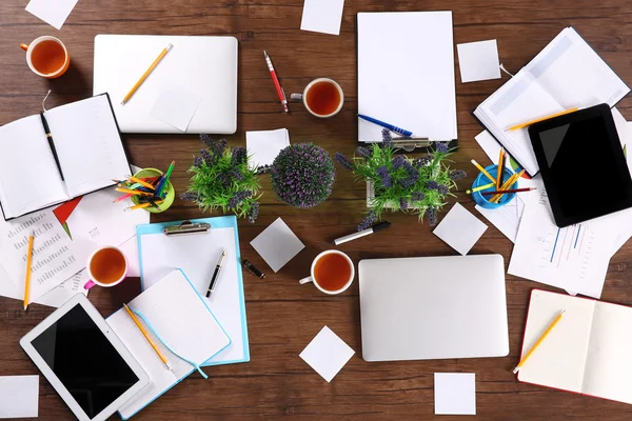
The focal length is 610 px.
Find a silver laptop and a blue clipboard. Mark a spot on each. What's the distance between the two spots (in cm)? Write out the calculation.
Silver laptop: at (433, 307), depth: about 133.3 cm
Blue clipboard: at (239, 273), depth: about 134.8 cm
Difference across the image: about 42.9 cm
Depth difference = 134.8 - 133.3 = 1.5 cm
Straight-line distance = sqrt(difference across the image^2 + depth difference^2) = sqrt(42.9^2 + 1.5^2) = 42.9 cm
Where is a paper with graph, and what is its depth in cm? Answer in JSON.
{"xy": [560, 249], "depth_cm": 136.8}
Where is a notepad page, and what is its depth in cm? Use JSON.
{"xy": [407, 74], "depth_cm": 137.1}
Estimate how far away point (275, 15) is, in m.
1.386
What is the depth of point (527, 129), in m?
1.372
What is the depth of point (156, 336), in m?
1.324
